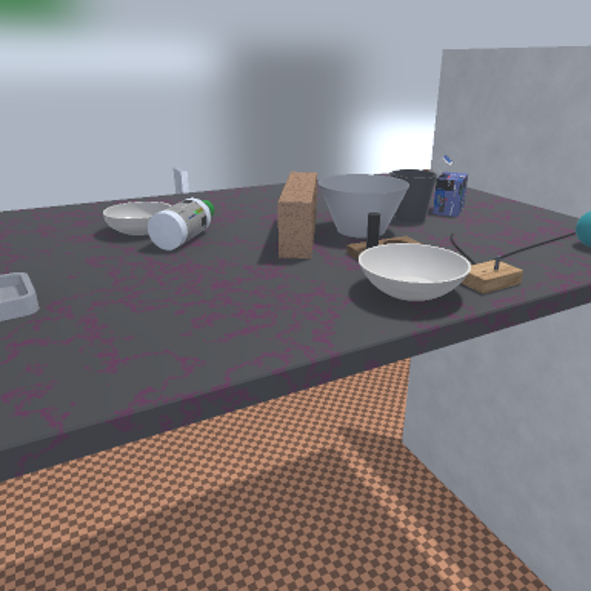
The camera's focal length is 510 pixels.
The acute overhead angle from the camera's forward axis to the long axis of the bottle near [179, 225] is 17 deg.
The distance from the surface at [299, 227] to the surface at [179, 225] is 17.2cm.
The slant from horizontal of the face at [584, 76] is 90 deg.
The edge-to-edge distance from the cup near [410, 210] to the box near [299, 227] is 12.8cm.
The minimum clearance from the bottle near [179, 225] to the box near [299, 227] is 11.8cm.
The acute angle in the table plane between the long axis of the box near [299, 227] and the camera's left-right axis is 86 deg.
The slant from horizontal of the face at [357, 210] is 67 deg.
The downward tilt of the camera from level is 25 deg.
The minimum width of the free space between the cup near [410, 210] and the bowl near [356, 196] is 1.2cm.
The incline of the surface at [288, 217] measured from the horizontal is 90 deg.
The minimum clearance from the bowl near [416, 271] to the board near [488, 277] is 1.4cm.
